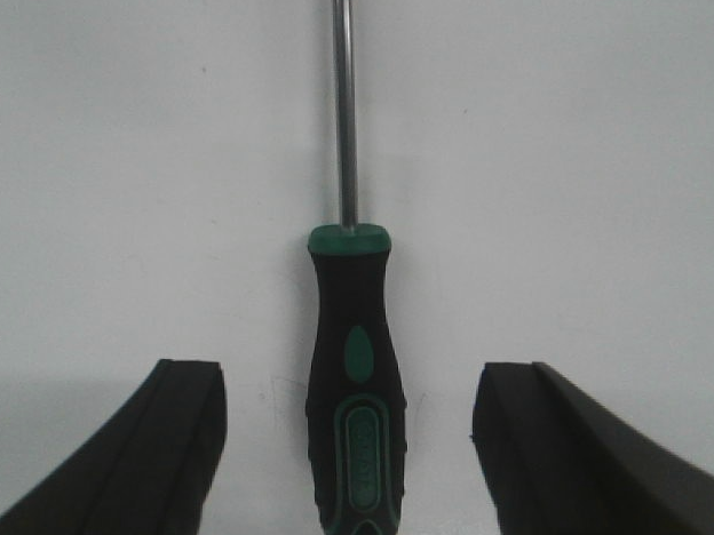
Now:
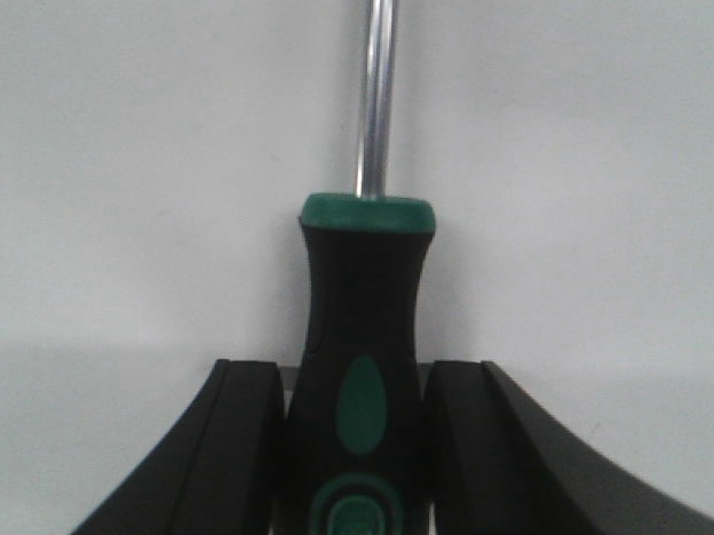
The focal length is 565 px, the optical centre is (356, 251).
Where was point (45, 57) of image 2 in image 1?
[18, 130]
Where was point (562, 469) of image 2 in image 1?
on the gripper
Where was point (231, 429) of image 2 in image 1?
on the gripper
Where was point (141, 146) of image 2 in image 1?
[90, 194]
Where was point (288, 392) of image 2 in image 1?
moved
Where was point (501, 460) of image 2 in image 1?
on the gripper
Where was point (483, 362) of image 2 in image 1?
on the gripper
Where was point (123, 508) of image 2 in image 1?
on the gripper
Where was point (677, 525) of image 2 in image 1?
on the gripper
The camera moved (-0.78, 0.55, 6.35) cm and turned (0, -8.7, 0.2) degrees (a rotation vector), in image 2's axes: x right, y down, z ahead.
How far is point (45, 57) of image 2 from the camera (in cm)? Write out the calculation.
In image 1: (18, 130)
Lens distortion: small
Corrected for the turn = (18, 130) rotated by (0, 8.7, -0.2) degrees = (125, 140)
Shift in y = 140 − 57 = 83 px
Pixels from centre = 140 − 251 = -111 px
Depth = (focal length × move down − pixels from centre × move ahead) / shift = (565 × 0.55 − (-111) × 6.35) / 83 = (310.75 − (-704.85)) / 83 = 1015.6 / 83 = 12.2 cm
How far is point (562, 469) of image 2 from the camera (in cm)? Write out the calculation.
In image 1: it moves with the camera, so can't triangulate
Depth by eye ≈ 8.1 cm
